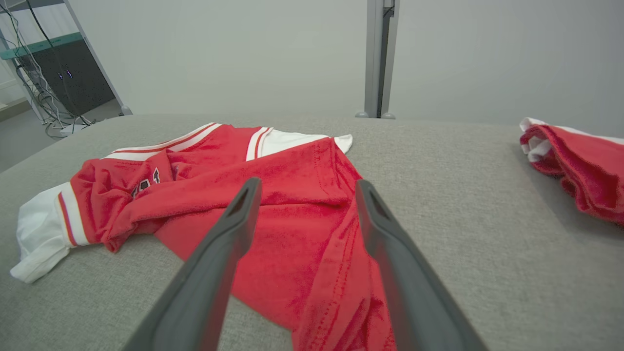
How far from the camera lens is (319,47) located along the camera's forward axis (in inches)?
23.75

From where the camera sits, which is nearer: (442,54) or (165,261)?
(165,261)

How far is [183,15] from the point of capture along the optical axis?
0.663 metres

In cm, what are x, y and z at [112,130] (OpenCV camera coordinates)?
(-38.4, -8.1, 45.3)

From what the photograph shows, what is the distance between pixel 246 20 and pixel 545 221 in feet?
2.337

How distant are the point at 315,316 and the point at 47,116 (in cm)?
242.8

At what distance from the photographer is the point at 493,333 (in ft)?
0.425

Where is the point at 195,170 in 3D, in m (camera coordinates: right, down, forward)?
(-0.119, -0.003, 0.246)

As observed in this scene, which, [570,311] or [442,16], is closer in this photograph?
[570,311]

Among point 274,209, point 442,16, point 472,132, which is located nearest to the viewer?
point 274,209

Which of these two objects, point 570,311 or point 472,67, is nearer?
point 570,311

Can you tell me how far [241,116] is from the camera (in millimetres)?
448

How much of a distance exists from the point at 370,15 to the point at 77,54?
6.771 feet

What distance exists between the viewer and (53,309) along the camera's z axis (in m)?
0.170

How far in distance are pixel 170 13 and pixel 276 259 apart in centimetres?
82.1

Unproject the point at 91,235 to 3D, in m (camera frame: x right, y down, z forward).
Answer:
(-0.187, 0.053, 0.197)

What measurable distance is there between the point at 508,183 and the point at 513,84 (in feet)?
1.462

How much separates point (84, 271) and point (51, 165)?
0.938 ft

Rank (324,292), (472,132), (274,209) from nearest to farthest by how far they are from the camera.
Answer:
(324,292)
(274,209)
(472,132)

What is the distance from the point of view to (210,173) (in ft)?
0.708

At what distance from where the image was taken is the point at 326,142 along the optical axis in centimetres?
24.4

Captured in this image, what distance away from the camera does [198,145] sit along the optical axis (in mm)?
313

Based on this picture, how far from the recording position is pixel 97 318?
16.2cm
